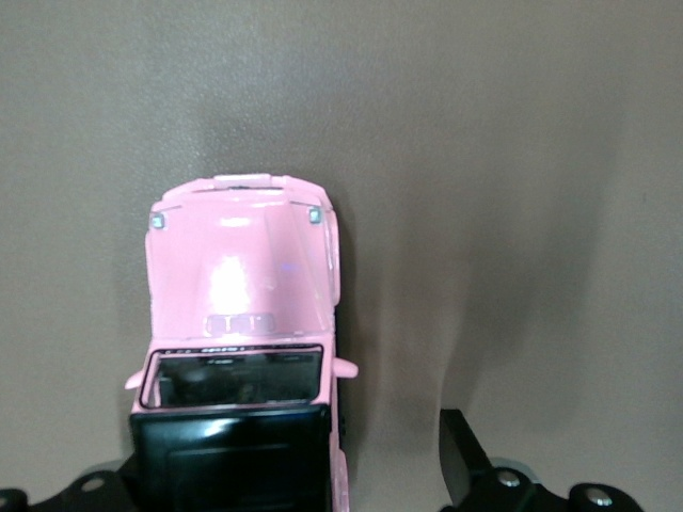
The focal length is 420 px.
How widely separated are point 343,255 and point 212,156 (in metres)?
0.051

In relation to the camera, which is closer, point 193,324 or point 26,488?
point 193,324

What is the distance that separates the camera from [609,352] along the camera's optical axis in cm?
14.5

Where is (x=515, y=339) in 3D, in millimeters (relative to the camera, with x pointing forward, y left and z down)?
(142, -59, 27)

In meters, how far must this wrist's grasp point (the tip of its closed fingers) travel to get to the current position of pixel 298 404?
0.070

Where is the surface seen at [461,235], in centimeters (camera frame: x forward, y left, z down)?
(13.4, -3.8, -0.8)

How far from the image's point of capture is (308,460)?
0.329 feet

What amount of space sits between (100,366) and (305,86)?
112 mm

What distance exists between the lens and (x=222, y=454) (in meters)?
0.099

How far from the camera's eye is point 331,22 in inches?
4.76

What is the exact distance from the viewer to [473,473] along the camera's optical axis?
0.367ft

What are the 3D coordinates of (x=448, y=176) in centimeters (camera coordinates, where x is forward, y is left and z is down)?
(13.0, -3.3, -2.7)

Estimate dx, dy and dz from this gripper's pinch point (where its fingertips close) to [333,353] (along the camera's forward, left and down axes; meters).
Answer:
(-0.047, -0.007, -0.036)

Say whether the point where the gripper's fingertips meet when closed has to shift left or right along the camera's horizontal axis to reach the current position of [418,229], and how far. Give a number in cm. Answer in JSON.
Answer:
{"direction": "right", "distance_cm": 3.4}

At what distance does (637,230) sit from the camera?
0.138 meters

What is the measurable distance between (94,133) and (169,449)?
9.3 centimetres

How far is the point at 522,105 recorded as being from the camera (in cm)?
12.8

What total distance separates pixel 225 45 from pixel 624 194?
13.6cm

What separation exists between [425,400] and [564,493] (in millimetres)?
66

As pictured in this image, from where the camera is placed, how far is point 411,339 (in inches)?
5.54

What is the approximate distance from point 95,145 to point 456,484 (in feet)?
0.492

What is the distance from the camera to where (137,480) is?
0.354ft
